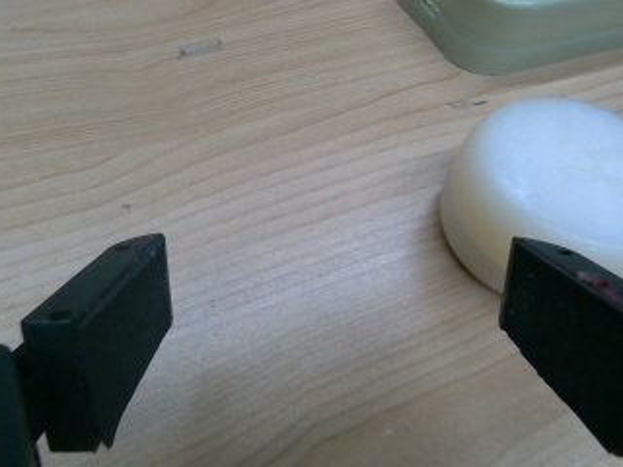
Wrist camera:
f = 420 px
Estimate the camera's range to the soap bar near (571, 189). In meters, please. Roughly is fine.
The soap bar near (571, 189) appears at a camera distance of 0.12 m.
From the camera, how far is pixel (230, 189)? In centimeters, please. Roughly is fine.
The z-distance from the camera to pixel (230, 189) is 15 cm.
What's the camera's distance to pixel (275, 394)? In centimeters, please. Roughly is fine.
The range from the camera to pixel (275, 394) is 12 cm.
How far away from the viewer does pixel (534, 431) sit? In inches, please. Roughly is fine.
The z-distance from the camera to pixel (534, 431) is 5 in.
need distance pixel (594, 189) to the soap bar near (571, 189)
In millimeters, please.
The estimated distance from the soap bar near (571, 189) to pixel (594, 189) is 6 mm.
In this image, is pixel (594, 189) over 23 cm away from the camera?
no
